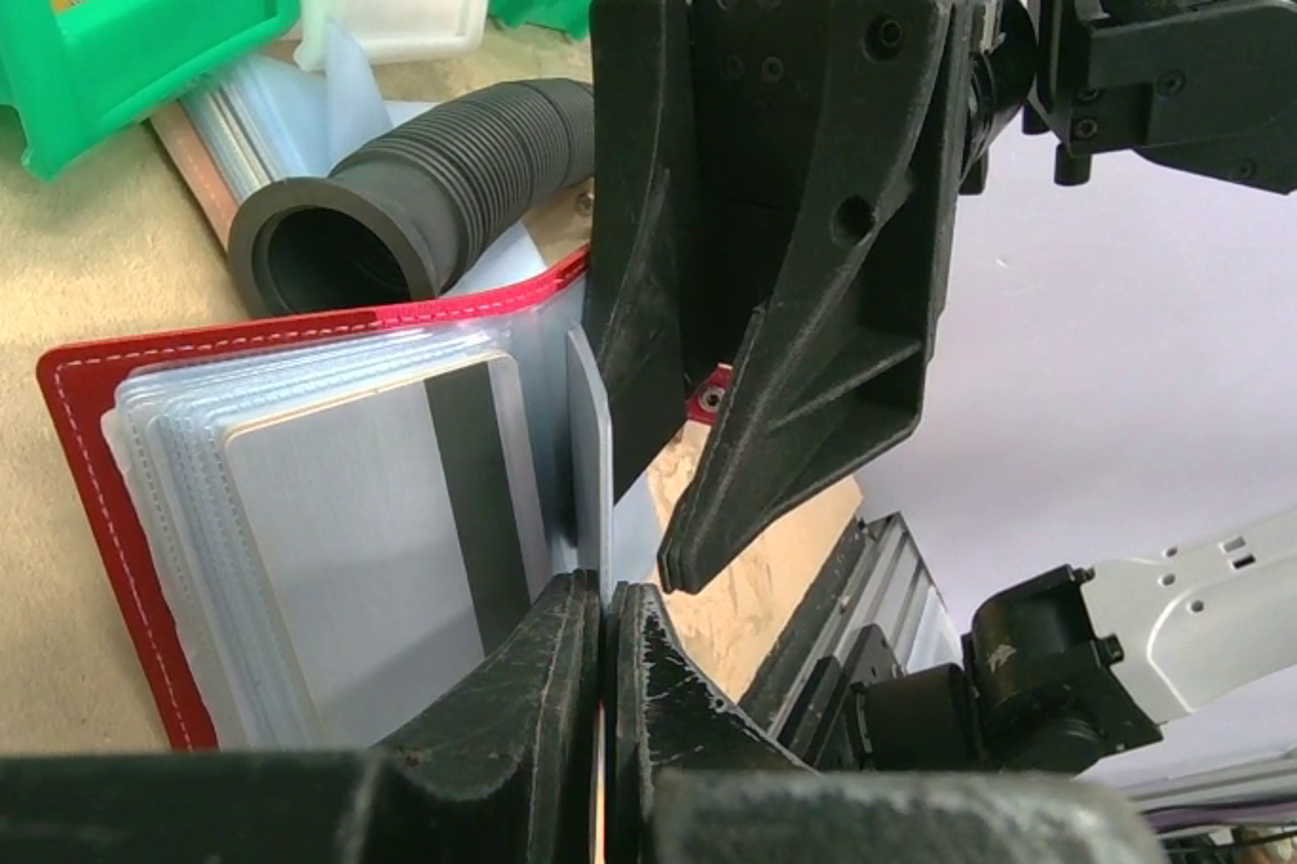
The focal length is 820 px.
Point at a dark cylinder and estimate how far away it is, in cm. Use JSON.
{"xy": [312, 219], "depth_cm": 21.3}
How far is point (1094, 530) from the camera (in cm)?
66.3
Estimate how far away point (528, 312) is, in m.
0.175
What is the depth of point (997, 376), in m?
0.662
